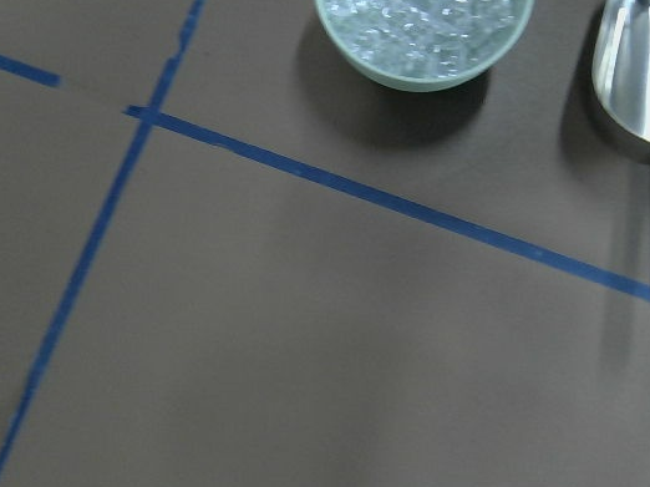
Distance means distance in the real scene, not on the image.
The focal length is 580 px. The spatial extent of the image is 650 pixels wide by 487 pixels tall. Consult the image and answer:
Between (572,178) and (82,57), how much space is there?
0.355m

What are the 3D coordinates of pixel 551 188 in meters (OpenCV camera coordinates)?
(0.153, -0.037, 0.385)

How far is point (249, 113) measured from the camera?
15.96 inches

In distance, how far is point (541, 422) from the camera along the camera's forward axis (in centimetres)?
36.1

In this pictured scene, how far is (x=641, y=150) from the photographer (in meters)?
0.359

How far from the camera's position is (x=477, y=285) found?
377 millimetres

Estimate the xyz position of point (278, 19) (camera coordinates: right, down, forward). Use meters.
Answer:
(-0.034, -0.162, 0.416)

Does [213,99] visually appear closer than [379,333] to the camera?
No

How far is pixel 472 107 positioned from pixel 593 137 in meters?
0.084

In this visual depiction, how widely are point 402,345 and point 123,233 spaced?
0.665 ft

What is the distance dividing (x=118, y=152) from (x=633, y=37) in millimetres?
356

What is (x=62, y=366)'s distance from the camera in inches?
15.12

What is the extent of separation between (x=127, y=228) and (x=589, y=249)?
0.311 meters

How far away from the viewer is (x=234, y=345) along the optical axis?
380 millimetres

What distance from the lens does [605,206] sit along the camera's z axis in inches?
15.01

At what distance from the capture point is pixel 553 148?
0.389 meters

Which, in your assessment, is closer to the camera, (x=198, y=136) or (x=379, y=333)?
(x=379, y=333)

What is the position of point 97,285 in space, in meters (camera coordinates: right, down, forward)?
(-0.153, 0.028, 0.391)

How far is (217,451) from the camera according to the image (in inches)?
14.55

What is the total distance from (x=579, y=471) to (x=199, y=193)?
30.5 cm
